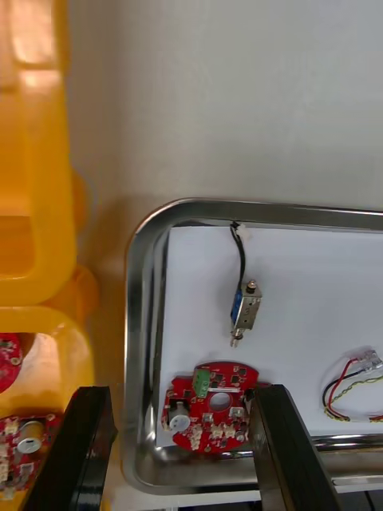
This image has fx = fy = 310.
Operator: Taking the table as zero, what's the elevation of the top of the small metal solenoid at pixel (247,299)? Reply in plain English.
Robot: Measured up from the table, the highest point of the small metal solenoid at pixel (247,299) is at 0.7 inches.
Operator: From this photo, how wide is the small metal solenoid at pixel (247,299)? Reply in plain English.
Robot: Side to side, the width of the small metal solenoid at pixel (247,299) is about 0.7 inches.
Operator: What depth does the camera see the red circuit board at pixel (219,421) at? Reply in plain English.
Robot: The red circuit board at pixel (219,421) is at a depth of 10.2 inches.
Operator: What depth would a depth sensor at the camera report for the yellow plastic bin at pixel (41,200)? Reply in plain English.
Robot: The camera sees the yellow plastic bin at pixel (41,200) at a depth of 4.7 inches.
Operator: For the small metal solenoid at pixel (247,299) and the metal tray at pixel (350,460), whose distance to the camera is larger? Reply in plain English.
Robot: Comparing the metal tray at pixel (350,460) and the small metal solenoid at pixel (247,299), the more distant object is the metal tray.
